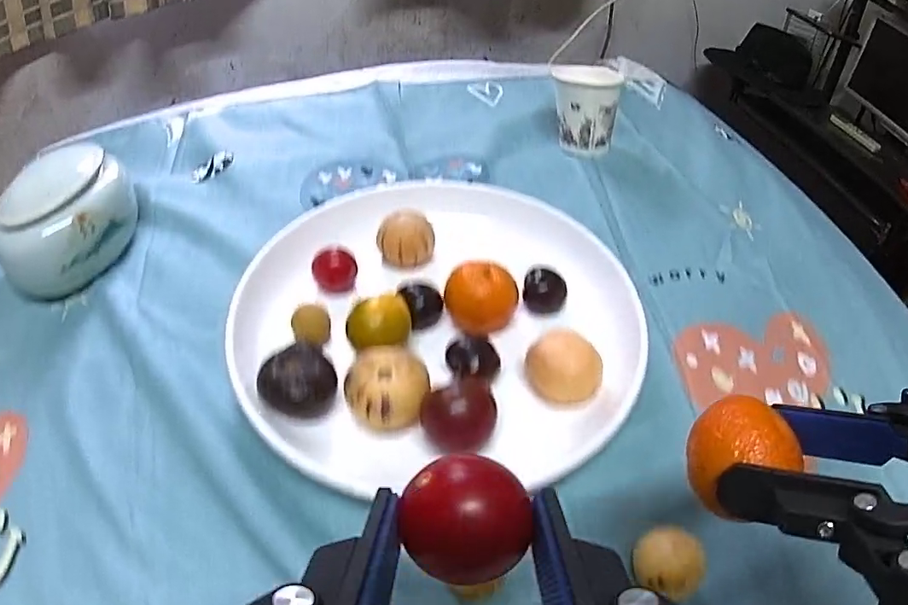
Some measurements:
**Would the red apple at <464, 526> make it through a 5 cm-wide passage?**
yes

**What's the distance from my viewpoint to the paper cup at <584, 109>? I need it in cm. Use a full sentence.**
Relative to the camera, the paper cup at <584, 109> sits at a depth of 44.7 cm.

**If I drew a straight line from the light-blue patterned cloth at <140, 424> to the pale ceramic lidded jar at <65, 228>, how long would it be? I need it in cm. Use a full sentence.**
Measured in 3D, the distance from the light-blue patterned cloth at <140, 424> to the pale ceramic lidded jar at <65, 228> is 16.9 cm.

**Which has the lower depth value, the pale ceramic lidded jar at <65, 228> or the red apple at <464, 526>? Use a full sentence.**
From the camera's viewpoint, the closer of the pale ceramic lidded jar at <65, 228> and the red apple at <464, 526> is the red apple.

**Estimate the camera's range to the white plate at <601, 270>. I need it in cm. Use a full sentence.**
The camera's distance to the white plate at <601, 270> comes out to 34.2 cm.

